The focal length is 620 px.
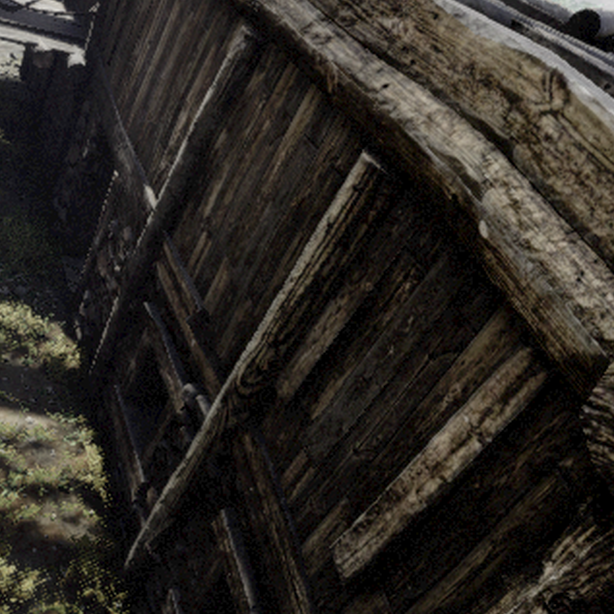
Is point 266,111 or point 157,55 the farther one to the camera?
point 157,55

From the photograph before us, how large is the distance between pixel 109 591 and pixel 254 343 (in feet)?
10.2

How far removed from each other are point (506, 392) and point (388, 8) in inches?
98.9

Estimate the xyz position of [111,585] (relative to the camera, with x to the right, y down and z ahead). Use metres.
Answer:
(-1.88, 2.68, 5.60)

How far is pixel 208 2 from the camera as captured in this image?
6.37 m

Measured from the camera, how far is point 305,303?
13.8 ft

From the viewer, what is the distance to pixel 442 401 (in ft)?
10.9

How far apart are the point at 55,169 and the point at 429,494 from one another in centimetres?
941

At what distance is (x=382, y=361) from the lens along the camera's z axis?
3.68 metres

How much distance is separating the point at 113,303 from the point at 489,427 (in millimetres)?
5359

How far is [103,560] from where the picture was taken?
575 cm

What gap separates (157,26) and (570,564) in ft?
23.3

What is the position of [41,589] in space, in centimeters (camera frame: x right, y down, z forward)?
(-255, 272, 550)

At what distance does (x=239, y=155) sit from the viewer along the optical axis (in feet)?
17.5

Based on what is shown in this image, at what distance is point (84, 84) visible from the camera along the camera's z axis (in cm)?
961

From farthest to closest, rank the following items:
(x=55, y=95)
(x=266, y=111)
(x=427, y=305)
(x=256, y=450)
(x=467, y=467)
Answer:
1. (x=55, y=95)
2. (x=266, y=111)
3. (x=256, y=450)
4. (x=427, y=305)
5. (x=467, y=467)

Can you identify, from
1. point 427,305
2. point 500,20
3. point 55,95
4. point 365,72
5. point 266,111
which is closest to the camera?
point 427,305

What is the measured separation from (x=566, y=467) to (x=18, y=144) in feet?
37.2

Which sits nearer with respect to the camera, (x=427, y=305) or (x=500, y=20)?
(x=427, y=305)

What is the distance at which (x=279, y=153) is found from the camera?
4.85m

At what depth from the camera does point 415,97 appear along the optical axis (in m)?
3.73

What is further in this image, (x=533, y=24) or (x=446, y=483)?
(x=533, y=24)

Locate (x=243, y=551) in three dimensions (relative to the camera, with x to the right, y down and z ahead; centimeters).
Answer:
(-49, 181, 450)
